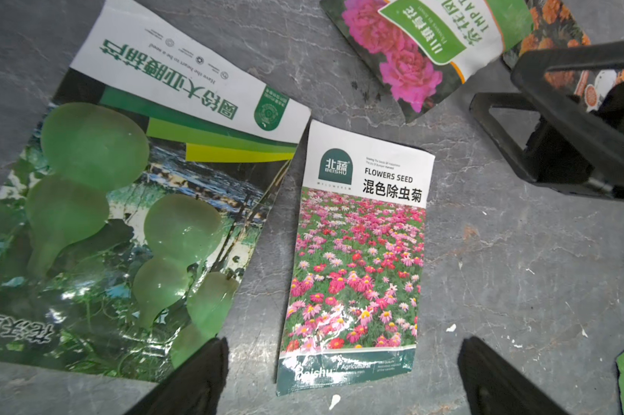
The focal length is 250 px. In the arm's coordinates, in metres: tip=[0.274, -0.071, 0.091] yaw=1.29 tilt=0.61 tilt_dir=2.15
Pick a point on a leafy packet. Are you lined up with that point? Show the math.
Leafy packet: at (426, 26)
Spot straight below the gripper: (293, 281)
Gap right in the image ≈ 0.094 m
Gap up in the image ≈ 0.168 m
Image right, in the arm's axes = (cos(yaw), sin(yaw)) = (cos(1.29), sin(1.29)) = (0.277, 0.961)
Image up, in the arm's axes = (-sin(yaw), cos(yaw)) = (-0.961, 0.277)
Move = gap right × image right + gap up × image up = 0.094 × (0.277, 0.961) + 0.168 × (-0.961, 0.277) = (-0.135, 0.137) m
Target = tip + move = (0.274, -0.071) + (-0.135, 0.137) = (0.139, 0.066) m
Distance to move = √((-0.135)² + 0.137²) = 0.192 m
Lined up (within 0.02 m)? 0.192 ≥ 0.02, so no
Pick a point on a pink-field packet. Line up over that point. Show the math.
Pink-field packet: at (350, 322)
Spot straight below the gripper: (293, 281)
Gap right in the image ≈ 0.043 m
Gap up in the image ≈ -0.035 m
Image right, in the arm's axes = (cos(yaw), sin(yaw)) = (cos(1.29), sin(1.29)) = (0.277, 0.961)
Image up, in the arm's axes = (-sin(yaw), cos(yaw)) = (-0.961, 0.277)
Move = gap right × image right + gap up × image up = 0.043 × (0.277, 0.961) + (-0.035) × (-0.961, 0.277) = (0.046, 0.032) m
Target = tip + move = (0.274, -0.071) + (0.046, 0.032) = (0.320, -0.039) m
Distance to move = √(0.046² + 0.032²) = 0.056 m
Lined up before the move (within 0.02 m)? 0.056 ≥ 0.02, so no
